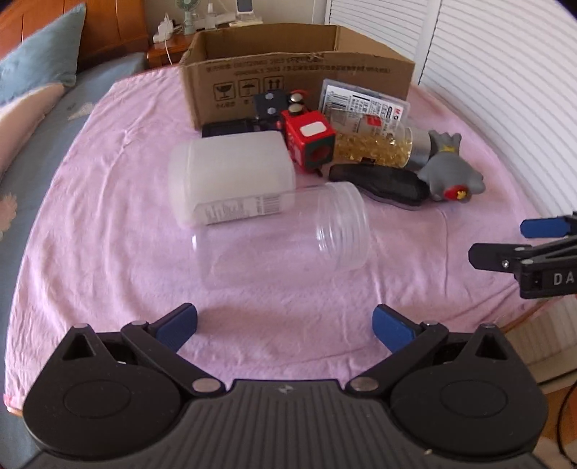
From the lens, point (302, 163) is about 20.3cm away.
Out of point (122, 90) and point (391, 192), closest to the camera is point (391, 192).
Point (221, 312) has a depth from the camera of 15.4cm.
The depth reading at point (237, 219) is 19.4cm.
